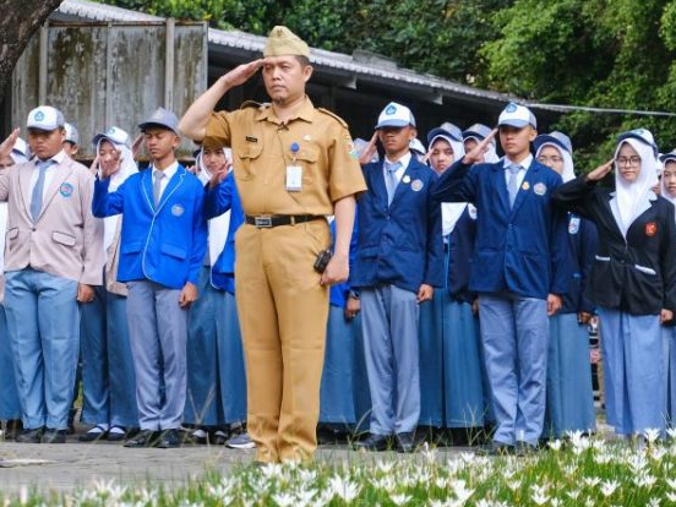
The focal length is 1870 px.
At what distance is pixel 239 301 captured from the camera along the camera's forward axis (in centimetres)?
962

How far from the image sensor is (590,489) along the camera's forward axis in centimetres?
727

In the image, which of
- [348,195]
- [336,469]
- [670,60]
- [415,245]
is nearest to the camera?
[336,469]

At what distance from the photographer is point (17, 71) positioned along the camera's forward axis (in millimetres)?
22718

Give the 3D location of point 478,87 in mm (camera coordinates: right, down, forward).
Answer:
(2785, -3296, 37259)

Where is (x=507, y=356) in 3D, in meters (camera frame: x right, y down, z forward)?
(1.06, 0.64, 11.65)

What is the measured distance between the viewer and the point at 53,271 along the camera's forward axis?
12479 mm

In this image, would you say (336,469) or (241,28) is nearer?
(336,469)

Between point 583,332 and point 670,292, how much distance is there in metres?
0.63

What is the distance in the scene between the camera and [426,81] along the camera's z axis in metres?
28.4

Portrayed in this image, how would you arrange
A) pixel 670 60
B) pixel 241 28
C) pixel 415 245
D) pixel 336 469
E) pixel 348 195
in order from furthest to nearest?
pixel 241 28 > pixel 670 60 > pixel 415 245 > pixel 348 195 > pixel 336 469

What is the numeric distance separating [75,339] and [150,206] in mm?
1146

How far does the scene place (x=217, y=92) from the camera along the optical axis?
9511 millimetres

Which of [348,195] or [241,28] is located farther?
[241,28]

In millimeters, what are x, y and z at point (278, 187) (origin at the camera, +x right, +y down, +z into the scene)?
(-298, -329, 9392)

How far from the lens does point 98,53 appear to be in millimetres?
22122

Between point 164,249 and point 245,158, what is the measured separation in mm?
2731

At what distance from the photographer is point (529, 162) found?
11928 millimetres

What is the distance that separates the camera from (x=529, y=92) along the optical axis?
32790 mm

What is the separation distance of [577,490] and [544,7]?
24.8 meters

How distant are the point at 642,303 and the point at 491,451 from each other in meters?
1.67

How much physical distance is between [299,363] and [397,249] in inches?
110
